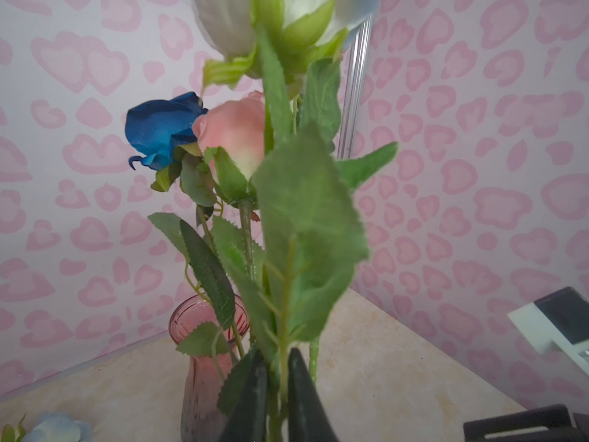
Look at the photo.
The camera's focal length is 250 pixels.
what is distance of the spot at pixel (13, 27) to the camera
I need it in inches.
12.1 inches
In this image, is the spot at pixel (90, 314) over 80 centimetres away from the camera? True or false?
false
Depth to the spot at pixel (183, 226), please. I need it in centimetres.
17.2 centimetres
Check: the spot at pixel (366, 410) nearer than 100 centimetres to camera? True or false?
true
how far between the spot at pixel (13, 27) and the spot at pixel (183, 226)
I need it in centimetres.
41.8 centimetres
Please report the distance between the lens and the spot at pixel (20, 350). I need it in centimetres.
39.8 centimetres
